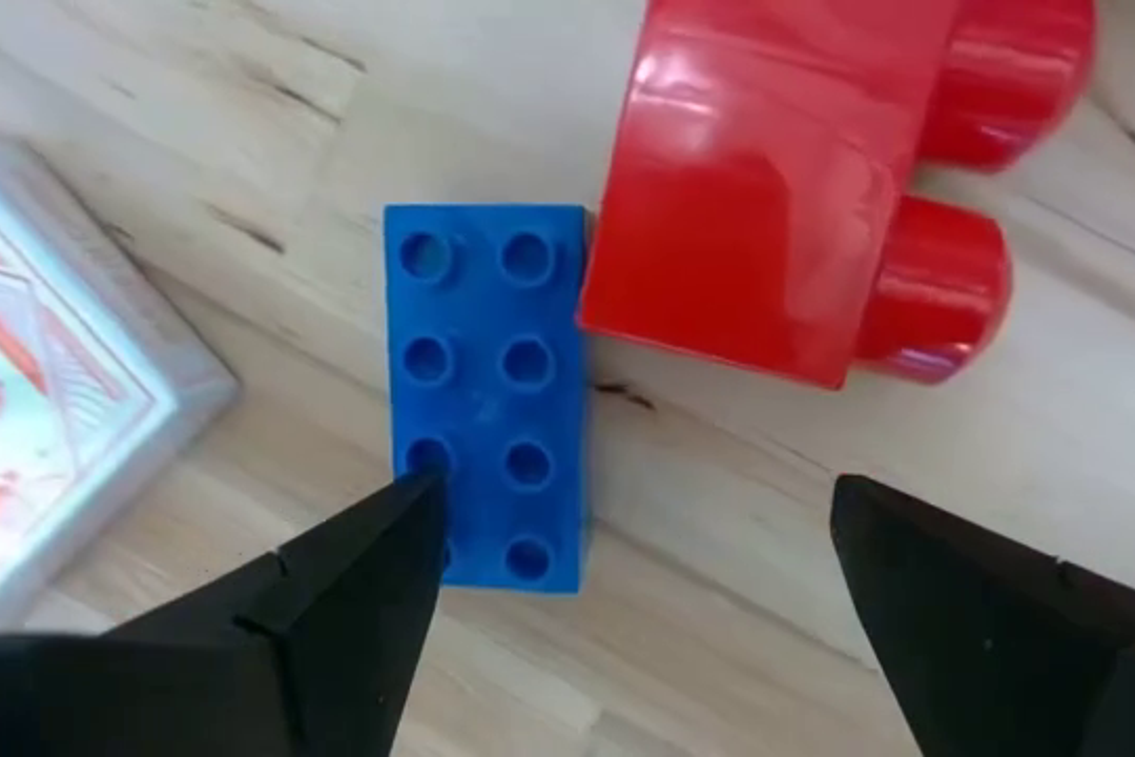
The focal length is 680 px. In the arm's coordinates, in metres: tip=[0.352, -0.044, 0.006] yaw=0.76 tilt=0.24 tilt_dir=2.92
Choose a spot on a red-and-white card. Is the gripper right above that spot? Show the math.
Red-and-white card: pixel (11, 421)
Spot straight below the gripper: (647, 466)
Offset right in the picture ≈ -0.111 m
Offset up in the picture ≈ 0.009 m
Picture right, in the arm's axes = (cos(yaw), sin(yaw)) = (cos(0.76), sin(0.76)) = (0.725, 0.689)
Picture up, in the arm's axes = (-sin(yaw), cos(yaw)) = (-0.689, 0.725)
Move = offset right * picture right + offset up * picture up = -0.111 * (0.725, 0.689) + 0.009 * (-0.689, 0.725) = (-0.087, -0.070) m
Target = tip + move = (0.352, -0.044) + (-0.087, -0.070) = (0.265, -0.114) m
Length of the move = sqrt((-0.087)^2 + (-0.070)^2) = 0.112 m
Lined up (within 0.02 m)? 0.112 >= 0.02, so no
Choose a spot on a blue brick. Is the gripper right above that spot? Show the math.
Blue brick: pixel (488, 411)
Spot straight below the gripper: (647, 466)
Offset right in the picture ≈ -0.024 m
Offset up in the picture ≈ 0.014 m
Picture right, in the arm's axes = (cos(yaw), sin(yaw)) = (cos(0.76), sin(0.76)) = (0.725, 0.689)
Picture up, in the arm's axes = (-sin(yaw), cos(yaw)) = (-0.689, 0.725)
Move = offset right * picture right + offset up * picture up = -0.024 * (0.725, 0.689) + 0.014 * (-0.689, 0.725) = (-0.027, -0.006) m
Target = tip + move = (0.352, -0.044) + (-0.027, -0.006) = (0.325, -0.050) m
Length of the move = sqrt((-0.027)^2 + (-0.006)^2) = 0.028 m
Lined up (within 0.02 m)? 0.028 >= 0.02, so no
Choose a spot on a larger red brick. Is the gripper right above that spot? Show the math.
Larger red brick: pixel (810, 179)
Spot straight below the gripper: (647, 466)
Offset right in the picture ≈ 0.021 m
Offset up in the picture ≈ 0.047 m
Picture right, in the arm's axes = (cos(yaw), sin(yaw)) = (cos(0.76), sin(0.76)) = (0.725, 0.689)
Picture up, in the arm's axes = (-sin(yaw), cos(yaw)) = (-0.689, 0.725)
Move = offset right * picture right + offset up * picture up = 0.021 * (0.725, 0.689) + 0.047 * (-0.689, 0.725) = (-0.017, 0.049) m
Target = tip + move = (0.352, -0.044) + (-0.017, 0.049) = (0.335, 0.005) m
Length of the move = sqrt((-0.017)^2 + 0.049^2) = 0.052 m
Lined up (within 0.02 m)? 0.052 >= 0.02, so no
